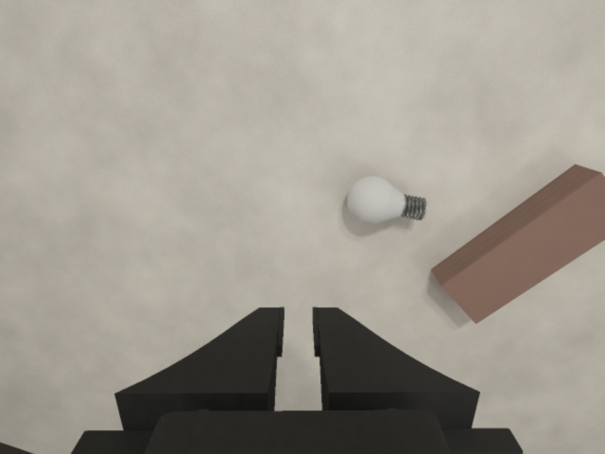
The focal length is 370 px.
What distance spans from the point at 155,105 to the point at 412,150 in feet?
0.49

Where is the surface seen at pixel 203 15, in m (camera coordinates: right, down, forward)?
(-0.052, -0.111, 0.194)

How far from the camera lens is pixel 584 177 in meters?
0.20

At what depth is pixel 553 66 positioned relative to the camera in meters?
0.20

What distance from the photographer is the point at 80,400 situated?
29.5 centimetres

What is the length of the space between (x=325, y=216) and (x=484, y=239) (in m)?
0.10

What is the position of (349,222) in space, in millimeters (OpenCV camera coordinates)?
(30, -3, 234)

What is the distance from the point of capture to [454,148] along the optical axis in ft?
0.71

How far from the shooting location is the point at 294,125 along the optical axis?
8.40 inches

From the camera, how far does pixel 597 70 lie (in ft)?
0.65

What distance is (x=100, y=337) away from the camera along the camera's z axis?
0.27 meters

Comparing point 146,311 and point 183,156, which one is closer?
point 183,156

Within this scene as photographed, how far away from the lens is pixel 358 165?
0.22m

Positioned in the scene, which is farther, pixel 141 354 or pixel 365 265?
pixel 141 354

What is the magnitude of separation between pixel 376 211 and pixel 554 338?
174 mm

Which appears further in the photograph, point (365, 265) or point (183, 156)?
point (365, 265)

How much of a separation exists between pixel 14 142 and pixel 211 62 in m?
0.13
